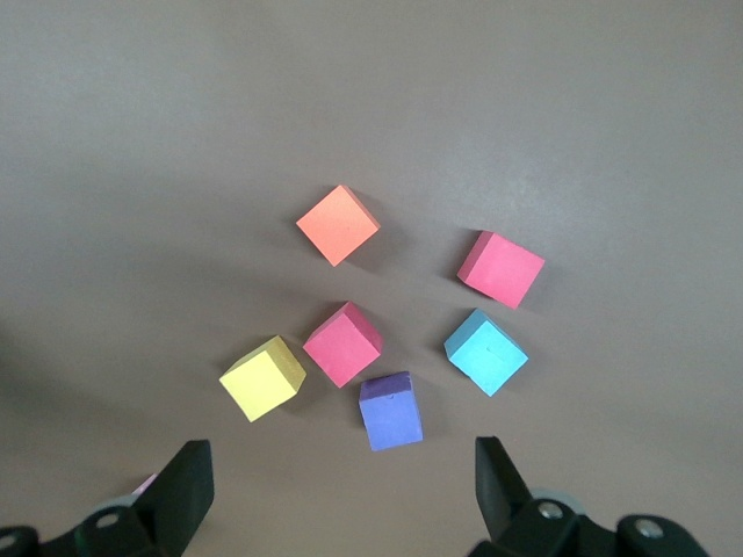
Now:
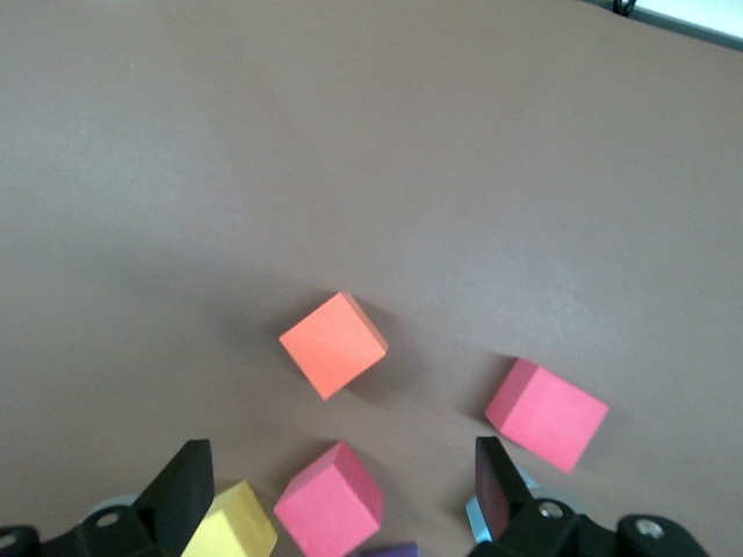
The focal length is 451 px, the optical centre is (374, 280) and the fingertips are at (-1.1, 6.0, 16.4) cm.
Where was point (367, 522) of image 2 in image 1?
[372, 352]
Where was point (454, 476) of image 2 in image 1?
[434, 323]
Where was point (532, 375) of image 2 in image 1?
[489, 240]
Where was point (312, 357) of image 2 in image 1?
[322, 237]
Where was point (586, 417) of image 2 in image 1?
[529, 268]
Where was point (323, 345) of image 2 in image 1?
[329, 227]
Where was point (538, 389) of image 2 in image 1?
[492, 249]
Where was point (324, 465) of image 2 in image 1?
[337, 316]
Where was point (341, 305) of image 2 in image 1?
[342, 196]
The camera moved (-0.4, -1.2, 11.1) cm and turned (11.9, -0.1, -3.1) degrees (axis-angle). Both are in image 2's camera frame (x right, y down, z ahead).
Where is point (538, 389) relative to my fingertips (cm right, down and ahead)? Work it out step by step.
In image 1: (492, 249)
Lens distortion: small
With the camera's turn undone = (492, 249) rotated by (-11.9, 0.1, 3.1) degrees = (493, 350)
Parallax in x = 493 − 538 = -45 px
Pixels from centre = 493 − 374 = 119 px
Depth = (focal length × move right − pixels from centre × move ahead) ÷ parallax = (451 × (-0.4) − 119 × 11.1) ÷ (-45) = (-180.4 − 1320.9) ÷ (-45) = -1501.3 ÷ (-45) = 33.4 cm
Right of the camera = (x − centre x) × depth ÷ focal length = (538 − 374) × 33.4 ÷ 451 = 12.1 cm
Down from the camera = (y − centre y) × depth ÷ focal length = (389 − 280) × 33.4 ÷ 451 = 8.1 cm
Offset = (right, down, depth) − fingertips = (12.1, 8.1, 33.4) − (-1.1, 6.0, 16.4) = (13.2, 2.1, 17.0) cm
Is that point where the fingertips would close? no
